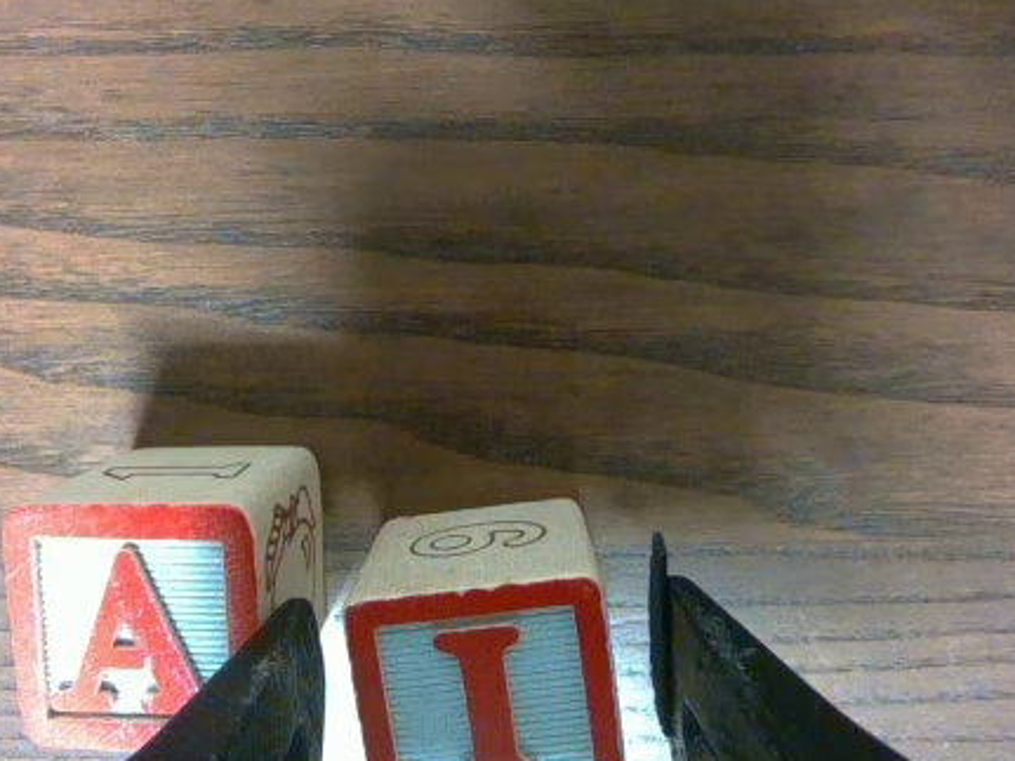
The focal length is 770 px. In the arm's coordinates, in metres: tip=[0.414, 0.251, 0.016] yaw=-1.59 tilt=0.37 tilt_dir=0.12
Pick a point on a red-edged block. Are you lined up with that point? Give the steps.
Red-edged block: pixel (479, 609)
Going straight down, the gripper lands at: (466, 661)
Offset right in the picture ~ 0.002 m
Offset up in the picture ~ 0.011 m
Picture right, in the arm's axes = (cos(yaw), sin(yaw)) = (cos(-1.59), sin(-1.59)) = (-0.019, -1.000)
Picture up, in the arm's axes = (-sin(yaw), cos(yaw)) = (1.000, -0.019)
Move = offset right * picture right + offset up * picture up = 0.002 * (-0.019, -1.000) + 0.011 * (1.000, -0.019) = (0.011, -0.002) m
Goal = tip + move = (0.414, 0.251) + (0.011, -0.002) = (0.425, 0.249) m
Distance to move = sqrt(0.011**2 + (-0.002)**2) = 0.011 m
Lined up (within 0.02 m)? 0.011 < 0.02, so yes
